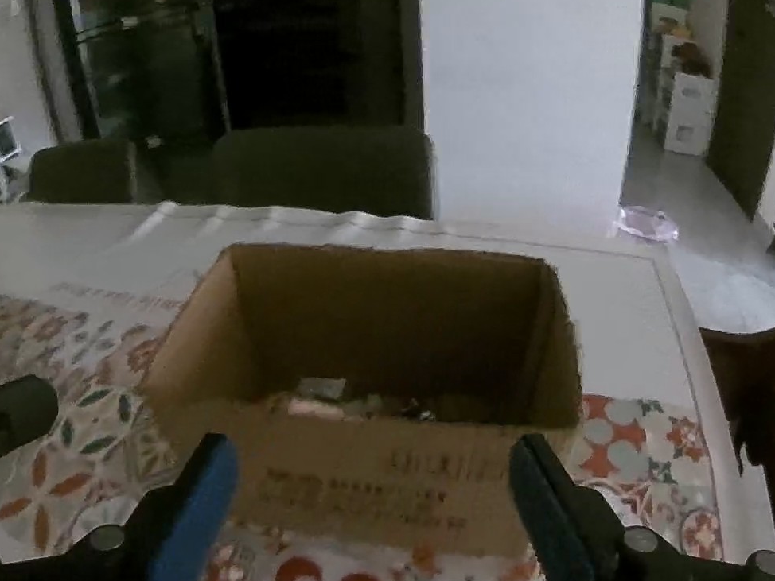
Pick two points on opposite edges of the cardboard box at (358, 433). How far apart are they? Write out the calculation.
Actual size ≈ 19.7 cm
Edges: (349, 540), (375, 249)
Size in the image = √((375 - 349)² + (540 - 249)²) = 292 px
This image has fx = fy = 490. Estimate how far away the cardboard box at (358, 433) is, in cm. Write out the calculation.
Distance = focal length · actual size / size in the image = 490 · 19.7 / 292 = 33.1 cm
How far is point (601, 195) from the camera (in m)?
1.312
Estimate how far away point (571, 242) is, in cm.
60.4
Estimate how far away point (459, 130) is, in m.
1.307
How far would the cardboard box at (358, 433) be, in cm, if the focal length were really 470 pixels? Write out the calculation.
Distance = focal length · actual size / size in the image = 470 · 19.7 / 292 = 31.7 cm
